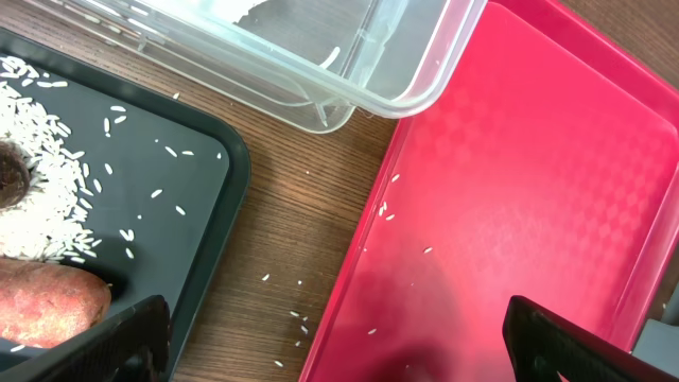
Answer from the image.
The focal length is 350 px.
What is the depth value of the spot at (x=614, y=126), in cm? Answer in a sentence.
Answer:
The camera sees the spot at (x=614, y=126) at a depth of 28.7 cm.
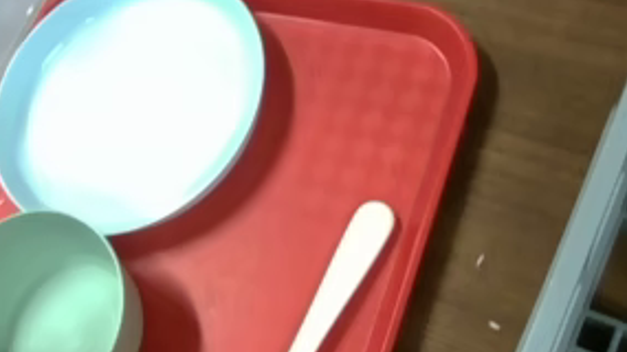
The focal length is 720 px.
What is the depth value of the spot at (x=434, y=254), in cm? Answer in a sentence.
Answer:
The camera sees the spot at (x=434, y=254) at a depth of 37.4 cm.
